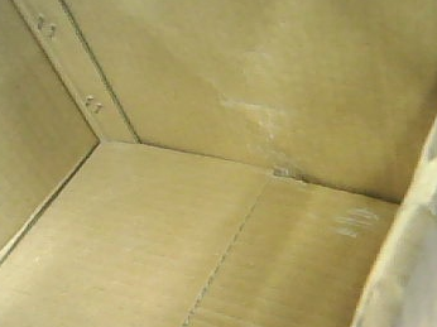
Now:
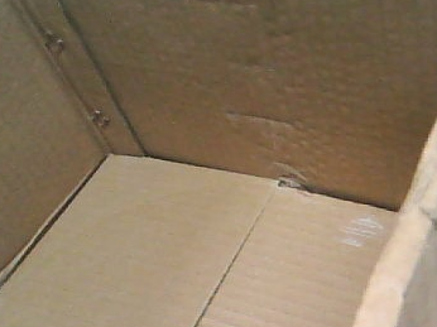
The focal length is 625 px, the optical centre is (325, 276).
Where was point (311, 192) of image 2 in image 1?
[306, 182]
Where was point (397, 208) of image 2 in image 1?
[395, 201]
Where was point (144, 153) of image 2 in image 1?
[138, 140]
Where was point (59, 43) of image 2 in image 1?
[52, 27]
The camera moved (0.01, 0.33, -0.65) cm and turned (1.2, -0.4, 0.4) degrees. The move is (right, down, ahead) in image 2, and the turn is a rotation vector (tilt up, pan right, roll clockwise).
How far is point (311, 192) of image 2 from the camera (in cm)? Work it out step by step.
In image 1: (306, 182)
Lens distortion: small
Corrected for the turn = (306, 182) rotated by (-1.2, 0.4, -0.4) degrees = (310, 195)
Parallax in y = 195 - 192 = 3 px, too small to triangulate
Estimated depth ≈ 38.5 cm
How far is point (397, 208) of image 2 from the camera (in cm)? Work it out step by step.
In image 1: (395, 201)
Lens distortion: small
Corrected for the turn = (395, 201) rotated by (-1.2, 0.4, -0.4) degrees = (399, 214)
Parallax in y = 214 - 208 = 6 px, too small to triangulate
Estimated depth ≈ 37.5 cm
